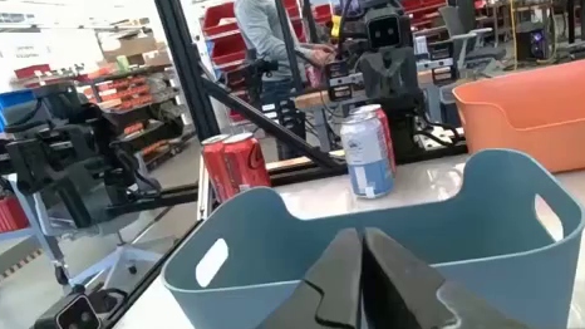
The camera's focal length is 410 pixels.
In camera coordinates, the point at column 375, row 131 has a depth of 59.9 cm.
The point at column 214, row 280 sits 33.9 cm from the camera.
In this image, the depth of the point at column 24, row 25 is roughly 433.5 cm.
